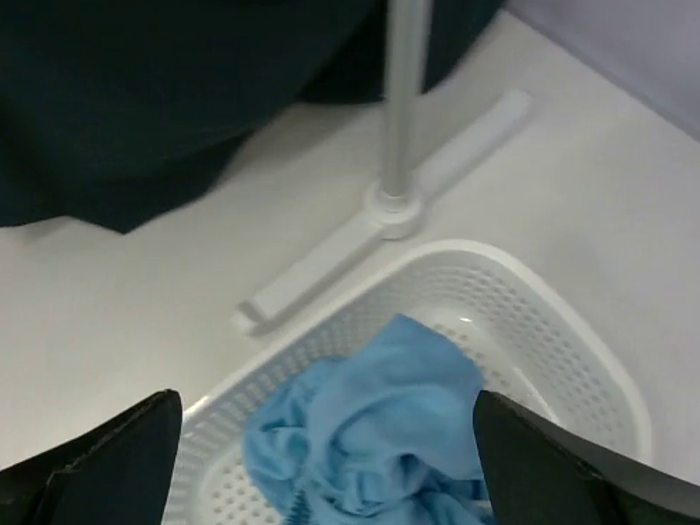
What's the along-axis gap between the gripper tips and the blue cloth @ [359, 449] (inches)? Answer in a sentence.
The forward offset of the blue cloth from the gripper's fingertips along the gripper's axis is 3.1 inches.

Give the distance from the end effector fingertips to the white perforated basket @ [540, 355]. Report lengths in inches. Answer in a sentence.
The gap between the jaw tips and the white perforated basket is about 14.0 inches.

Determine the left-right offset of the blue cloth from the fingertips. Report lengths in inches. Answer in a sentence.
Compared with the fingertips, the blue cloth sits off to the side by 0.7 inches to the right.

